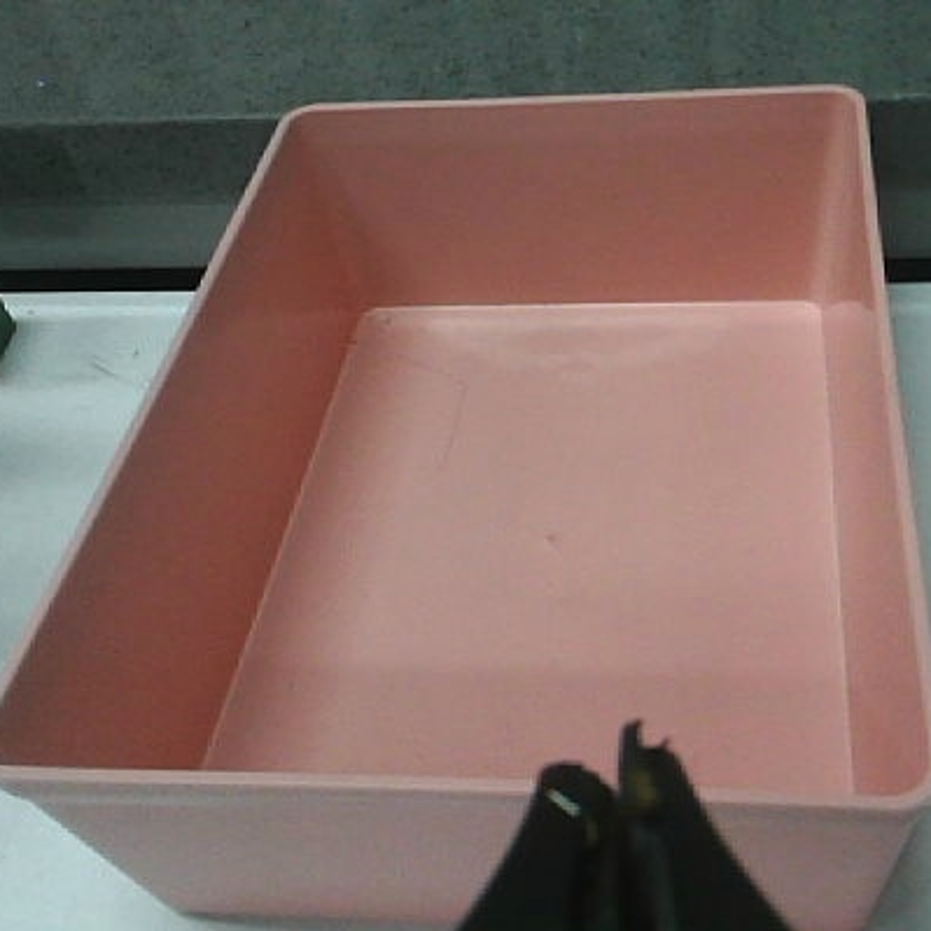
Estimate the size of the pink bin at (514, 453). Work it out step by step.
Physical span ≈ 23.5 cm
Edge pixels: (92, 513), (911, 513)
Apparent span = 911 − 92 = 819 px
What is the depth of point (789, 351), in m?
0.507
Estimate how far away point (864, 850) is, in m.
0.278
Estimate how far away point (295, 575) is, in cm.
44.5
